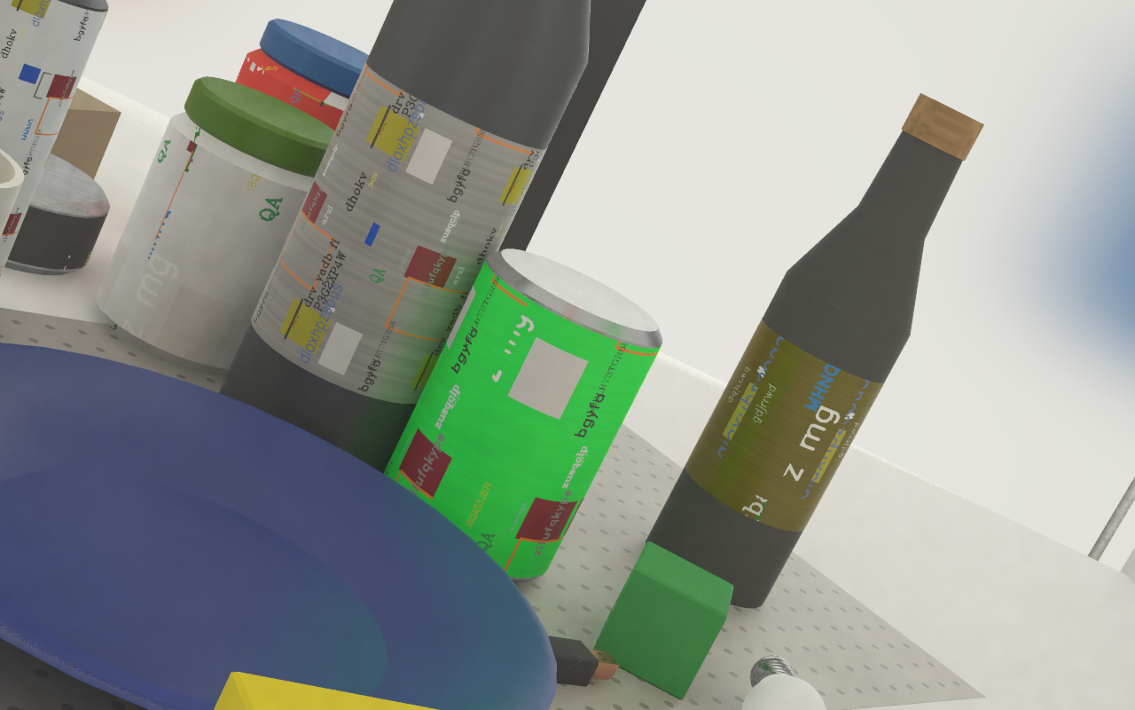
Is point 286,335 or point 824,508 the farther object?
point 824,508

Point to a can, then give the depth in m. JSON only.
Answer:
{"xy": [525, 406], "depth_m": 0.603}

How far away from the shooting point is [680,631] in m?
0.600

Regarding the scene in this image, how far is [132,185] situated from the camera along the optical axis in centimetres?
91.5

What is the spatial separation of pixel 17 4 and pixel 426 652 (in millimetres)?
261

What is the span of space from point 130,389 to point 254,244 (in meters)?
0.108

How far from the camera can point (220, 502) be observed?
56.9 cm

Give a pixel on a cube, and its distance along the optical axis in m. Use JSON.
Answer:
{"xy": [665, 619], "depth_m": 0.600}

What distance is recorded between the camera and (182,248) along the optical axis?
667 mm

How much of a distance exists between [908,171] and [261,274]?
0.272 metres

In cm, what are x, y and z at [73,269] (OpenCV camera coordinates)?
(-21.5, -3.7, 72.3)

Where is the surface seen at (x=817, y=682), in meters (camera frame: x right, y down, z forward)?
(0.103, 0.135, 0.688)

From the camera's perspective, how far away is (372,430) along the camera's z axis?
637 millimetres

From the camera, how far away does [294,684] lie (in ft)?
1.230

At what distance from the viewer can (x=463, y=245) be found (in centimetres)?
62.0

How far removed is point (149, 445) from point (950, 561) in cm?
55.7

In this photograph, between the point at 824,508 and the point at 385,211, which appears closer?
the point at 385,211

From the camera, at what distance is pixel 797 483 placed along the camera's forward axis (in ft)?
2.344

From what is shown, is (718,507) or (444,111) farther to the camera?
(718,507)
